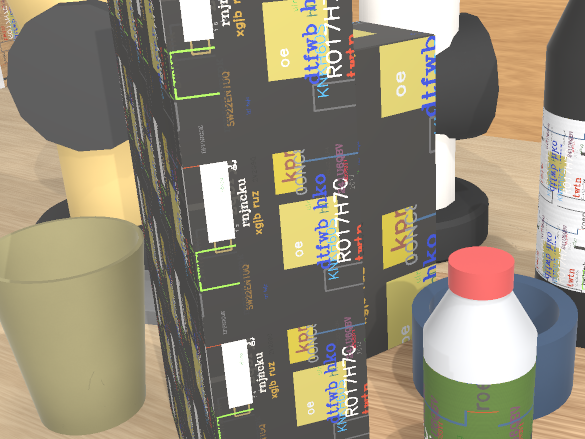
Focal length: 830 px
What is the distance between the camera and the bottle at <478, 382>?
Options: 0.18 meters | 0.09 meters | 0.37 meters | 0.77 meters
0.37 meters
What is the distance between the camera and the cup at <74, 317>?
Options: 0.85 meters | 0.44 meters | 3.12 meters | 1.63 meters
0.44 meters
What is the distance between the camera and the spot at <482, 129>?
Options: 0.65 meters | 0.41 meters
0.65 meters
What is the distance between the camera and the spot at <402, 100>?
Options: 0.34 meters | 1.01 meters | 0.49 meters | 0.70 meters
0.49 meters
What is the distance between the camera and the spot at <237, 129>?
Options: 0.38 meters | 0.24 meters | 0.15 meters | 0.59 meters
0.24 meters
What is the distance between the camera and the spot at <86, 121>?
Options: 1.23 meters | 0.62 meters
0.62 meters
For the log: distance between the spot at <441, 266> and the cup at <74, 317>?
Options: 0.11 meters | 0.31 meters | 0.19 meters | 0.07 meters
0.31 meters
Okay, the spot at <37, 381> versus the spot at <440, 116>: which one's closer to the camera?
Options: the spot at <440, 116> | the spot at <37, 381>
the spot at <37, 381>
